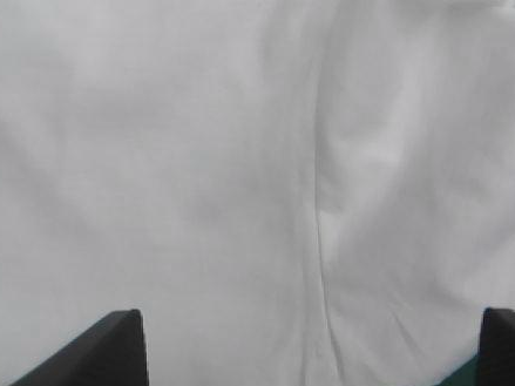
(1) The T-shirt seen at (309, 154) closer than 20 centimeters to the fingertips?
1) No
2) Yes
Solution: 2
